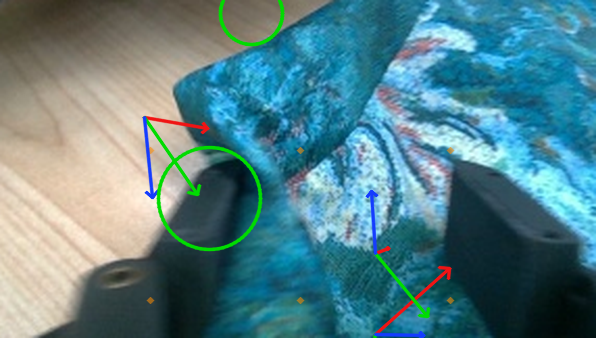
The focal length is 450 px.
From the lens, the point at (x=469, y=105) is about 11.9 cm away.
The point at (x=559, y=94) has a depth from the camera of 11.8 cm.
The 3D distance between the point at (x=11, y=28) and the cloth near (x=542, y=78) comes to 16.2 cm.
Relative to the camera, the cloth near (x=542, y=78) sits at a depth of 11.9 cm.
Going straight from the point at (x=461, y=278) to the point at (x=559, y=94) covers 6.0 cm.
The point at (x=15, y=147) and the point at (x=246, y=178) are 7.6 cm apart.
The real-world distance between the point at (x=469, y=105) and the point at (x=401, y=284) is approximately 5.2 cm.
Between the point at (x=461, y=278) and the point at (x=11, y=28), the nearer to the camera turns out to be the point at (x=461, y=278).
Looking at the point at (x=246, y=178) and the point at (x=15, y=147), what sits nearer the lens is the point at (x=246, y=178).
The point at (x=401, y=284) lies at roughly 9.9 cm from the camera.
